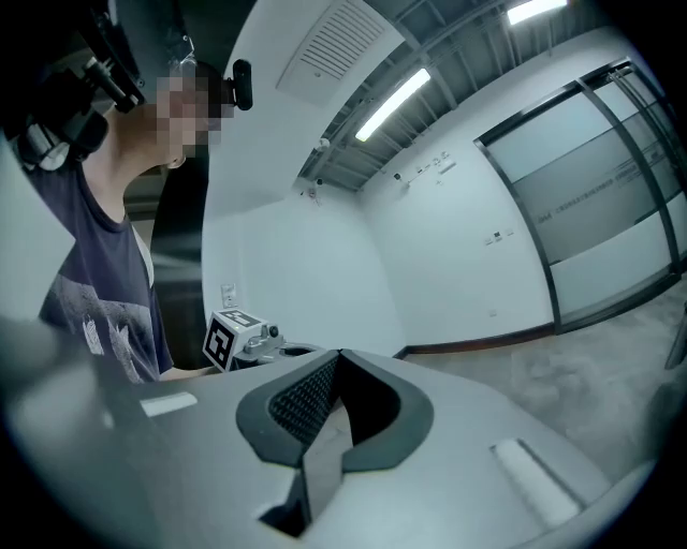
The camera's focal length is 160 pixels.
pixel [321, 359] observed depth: 9.7 cm.
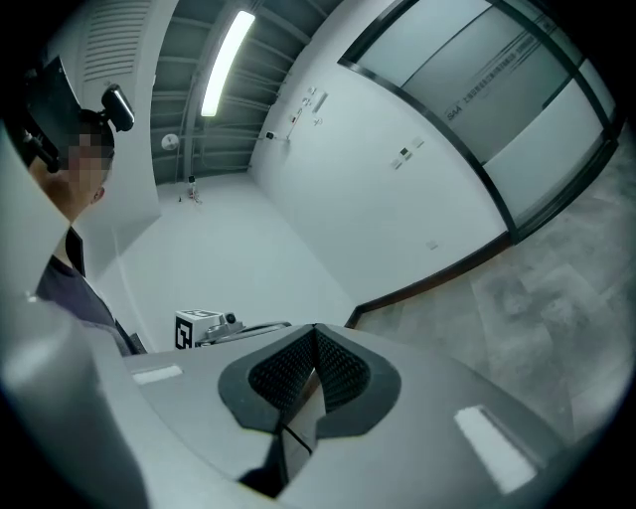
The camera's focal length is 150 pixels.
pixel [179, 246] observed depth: 133.4 cm.
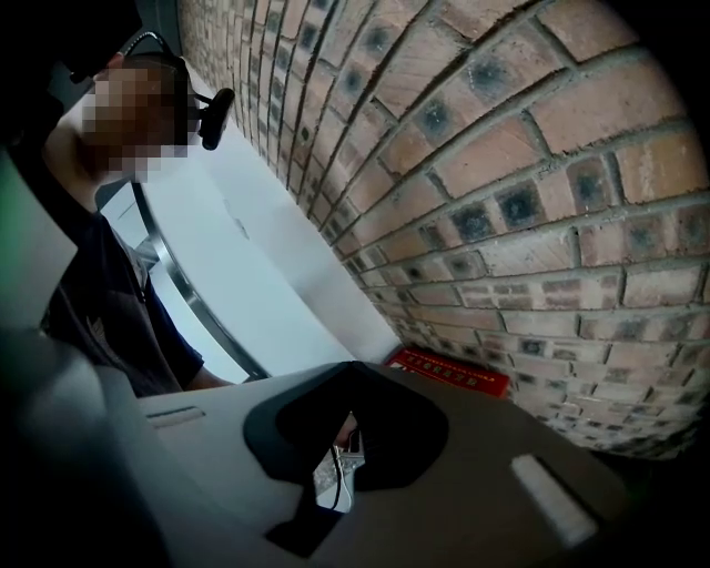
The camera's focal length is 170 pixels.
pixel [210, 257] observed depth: 53.0 cm.
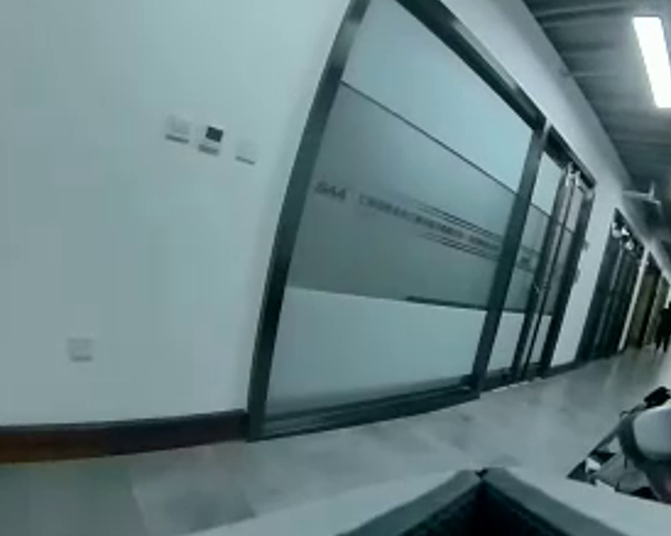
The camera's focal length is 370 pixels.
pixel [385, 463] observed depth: 176.4 cm.
